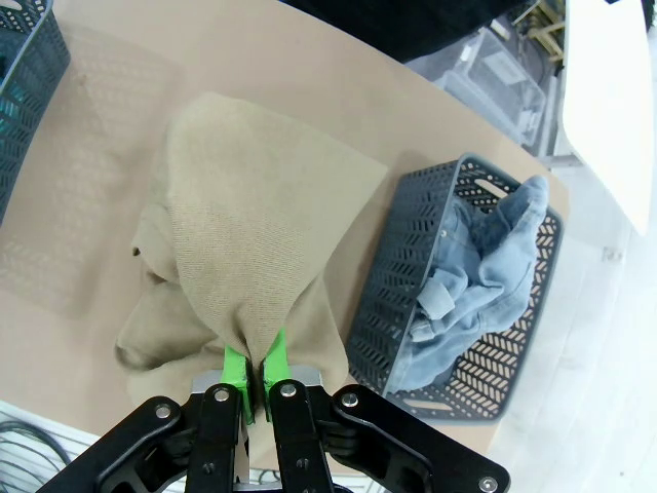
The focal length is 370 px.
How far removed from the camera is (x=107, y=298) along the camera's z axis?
366 millimetres

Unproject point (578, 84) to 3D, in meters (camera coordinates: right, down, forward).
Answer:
(0.575, -0.392, 0.657)

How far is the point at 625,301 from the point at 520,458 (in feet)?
2.857

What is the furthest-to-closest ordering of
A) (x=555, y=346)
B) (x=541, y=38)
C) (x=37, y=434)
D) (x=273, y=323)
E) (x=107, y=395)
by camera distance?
(x=541, y=38) → (x=555, y=346) → (x=37, y=434) → (x=107, y=395) → (x=273, y=323)

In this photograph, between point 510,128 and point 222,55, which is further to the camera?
point 510,128

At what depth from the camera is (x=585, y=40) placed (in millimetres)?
674

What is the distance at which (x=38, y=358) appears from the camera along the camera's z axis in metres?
0.336

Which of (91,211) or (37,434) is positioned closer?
(91,211)

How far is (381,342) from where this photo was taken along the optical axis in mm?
406

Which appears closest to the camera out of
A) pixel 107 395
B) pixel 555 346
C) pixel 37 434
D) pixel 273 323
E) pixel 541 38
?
pixel 273 323

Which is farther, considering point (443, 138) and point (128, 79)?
point (443, 138)

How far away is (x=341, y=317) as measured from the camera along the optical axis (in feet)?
1.564

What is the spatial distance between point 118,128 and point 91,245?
0.133 m

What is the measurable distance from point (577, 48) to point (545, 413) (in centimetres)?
150.5

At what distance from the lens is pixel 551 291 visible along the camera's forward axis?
1.628m

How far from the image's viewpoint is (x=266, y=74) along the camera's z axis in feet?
1.326

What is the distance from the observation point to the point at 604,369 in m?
1.239

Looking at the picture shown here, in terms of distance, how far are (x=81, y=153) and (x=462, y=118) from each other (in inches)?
20.36

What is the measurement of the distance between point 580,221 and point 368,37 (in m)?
1.599

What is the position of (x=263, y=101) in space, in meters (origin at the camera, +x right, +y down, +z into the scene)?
(-0.077, -0.180, 0.408)

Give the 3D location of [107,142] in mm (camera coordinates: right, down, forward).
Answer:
(-244, -125, 348)

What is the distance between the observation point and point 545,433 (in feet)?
4.500

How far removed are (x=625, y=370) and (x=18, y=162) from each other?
188.3 cm
